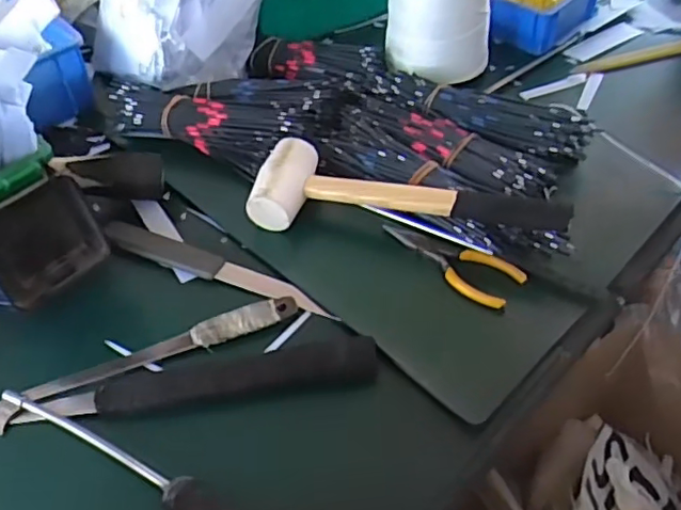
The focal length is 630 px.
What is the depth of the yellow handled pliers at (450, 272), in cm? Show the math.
Edge pixels: (383, 226), (527, 280)
Real size across the view ≈ 12.5 cm
Size in the image = √((527 − 383)² + (280 − 226)²) = 154 px
Distance from the camera = focal length × real size / size in the image = 630 × 12.5 / 154 = 51.1 cm
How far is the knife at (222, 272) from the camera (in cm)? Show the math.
Edge pixels: (106, 236), (339, 318)
Real size across the view ≈ 20.4 cm
Size in the image = √((339 − 106)² + (318 − 236)²) = 247 px
Distance from the camera = focal length × real size / size in the image = 630 × 20.4 / 247 = 52.0 cm
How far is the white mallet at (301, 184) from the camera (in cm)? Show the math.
Edge pixels: (245, 211), (573, 206)
Real size across the view ≈ 27.8 cm
Size in the image = √((573 − 245)² + (211 − 206)²) = 328 px
Distance from the camera = focal length × real size / size in the image = 630 × 27.8 / 328 = 53.4 cm
